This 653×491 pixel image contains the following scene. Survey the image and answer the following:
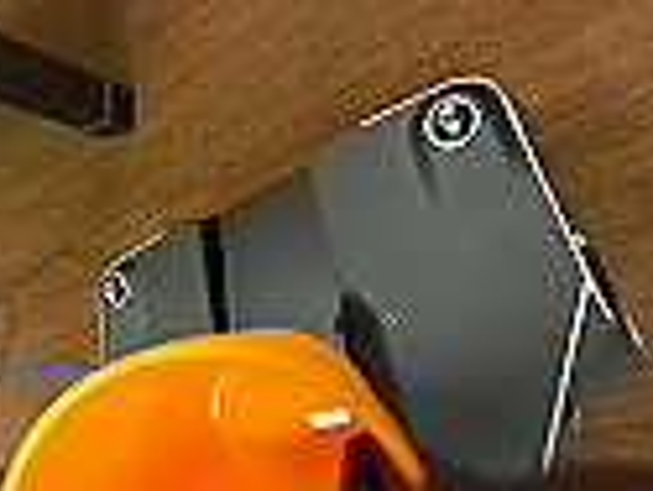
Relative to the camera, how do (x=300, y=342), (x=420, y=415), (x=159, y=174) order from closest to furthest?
(x=300, y=342)
(x=420, y=415)
(x=159, y=174)

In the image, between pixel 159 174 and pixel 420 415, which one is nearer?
pixel 420 415

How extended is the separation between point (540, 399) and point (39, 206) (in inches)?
47.41

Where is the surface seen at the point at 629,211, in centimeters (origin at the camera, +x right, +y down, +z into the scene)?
(39.5, -4.4, 62.7)

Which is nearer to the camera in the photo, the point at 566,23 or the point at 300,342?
the point at 300,342

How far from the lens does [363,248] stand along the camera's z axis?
1.693 ft

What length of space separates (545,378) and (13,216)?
1.31m

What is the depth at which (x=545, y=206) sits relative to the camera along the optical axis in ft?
1.43

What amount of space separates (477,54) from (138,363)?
719mm

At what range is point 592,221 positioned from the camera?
0.64 metres

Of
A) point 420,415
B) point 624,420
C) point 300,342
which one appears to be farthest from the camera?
point 624,420

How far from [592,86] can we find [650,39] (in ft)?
0.28

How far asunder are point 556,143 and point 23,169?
4.000 ft

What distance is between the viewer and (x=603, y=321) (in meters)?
0.40

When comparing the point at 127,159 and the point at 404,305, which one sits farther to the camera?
the point at 127,159

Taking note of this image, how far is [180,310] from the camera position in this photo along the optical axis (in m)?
0.66

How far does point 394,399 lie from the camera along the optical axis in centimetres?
46.1

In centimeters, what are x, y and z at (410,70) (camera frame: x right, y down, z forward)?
(13.3, -27.9, 75.6)

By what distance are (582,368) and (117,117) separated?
99.0 centimetres

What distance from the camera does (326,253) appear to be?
23.05 inches

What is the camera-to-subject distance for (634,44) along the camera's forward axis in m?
0.63

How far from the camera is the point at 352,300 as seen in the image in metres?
0.50

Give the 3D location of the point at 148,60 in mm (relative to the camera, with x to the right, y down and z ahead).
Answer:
(-386, -404, 1014)
